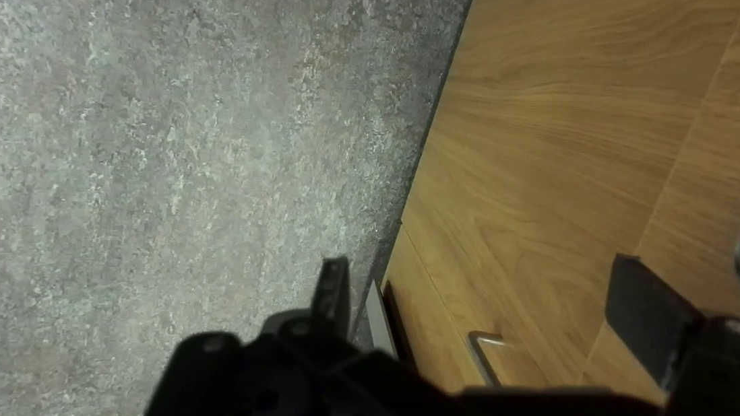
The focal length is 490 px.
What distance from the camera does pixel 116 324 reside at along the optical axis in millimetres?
942

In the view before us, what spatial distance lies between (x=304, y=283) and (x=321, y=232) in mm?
110

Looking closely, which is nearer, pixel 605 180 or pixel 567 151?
pixel 605 180

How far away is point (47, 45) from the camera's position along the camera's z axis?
80.4 centimetres

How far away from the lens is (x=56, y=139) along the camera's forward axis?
2.767 feet

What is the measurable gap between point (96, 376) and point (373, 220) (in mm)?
615

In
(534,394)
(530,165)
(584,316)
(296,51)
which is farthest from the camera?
(296,51)

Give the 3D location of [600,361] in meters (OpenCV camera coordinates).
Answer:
(0.127, 0.085, 0.269)

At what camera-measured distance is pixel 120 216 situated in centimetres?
88.8

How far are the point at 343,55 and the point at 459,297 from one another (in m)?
0.52

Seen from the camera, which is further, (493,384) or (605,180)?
(493,384)

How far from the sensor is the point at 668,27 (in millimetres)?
286

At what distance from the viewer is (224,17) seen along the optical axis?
0.82 metres

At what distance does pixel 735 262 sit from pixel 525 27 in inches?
14.51

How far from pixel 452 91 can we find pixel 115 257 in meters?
0.66

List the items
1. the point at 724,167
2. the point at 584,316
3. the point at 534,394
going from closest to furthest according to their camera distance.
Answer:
the point at 534,394, the point at 724,167, the point at 584,316

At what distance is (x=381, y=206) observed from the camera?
3.060ft

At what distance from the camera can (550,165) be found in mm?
377

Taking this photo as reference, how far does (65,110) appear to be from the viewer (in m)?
0.83

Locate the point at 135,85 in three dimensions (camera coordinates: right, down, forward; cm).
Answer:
(-38.9, -20.3, 83.2)

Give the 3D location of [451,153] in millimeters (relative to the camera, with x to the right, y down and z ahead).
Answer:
(106, -70, 637)

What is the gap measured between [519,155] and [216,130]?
1.938ft
